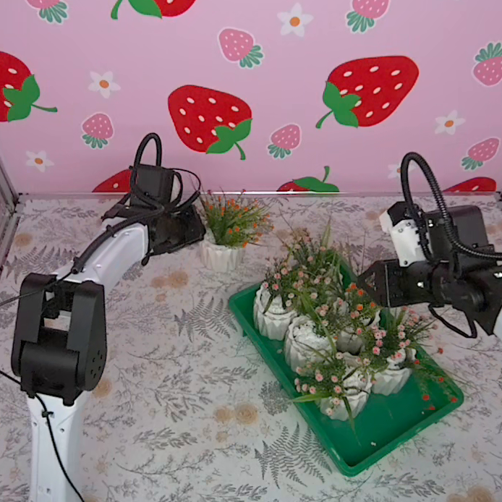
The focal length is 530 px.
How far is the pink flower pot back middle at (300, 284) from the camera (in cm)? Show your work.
True span ≈ 22.3 cm
Edges: (268, 335), (331, 233)
Span in the image = √((331 - 268)² + (335 - 233)²) = 120 px
Distance = focal length × true span / span in the image = 530 × 22.3 / 120 = 98.5 cm
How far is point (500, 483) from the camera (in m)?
0.835
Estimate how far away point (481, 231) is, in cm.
63.8
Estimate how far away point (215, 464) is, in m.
0.859
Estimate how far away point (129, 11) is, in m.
0.938
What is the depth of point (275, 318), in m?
0.942
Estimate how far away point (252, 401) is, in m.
0.920
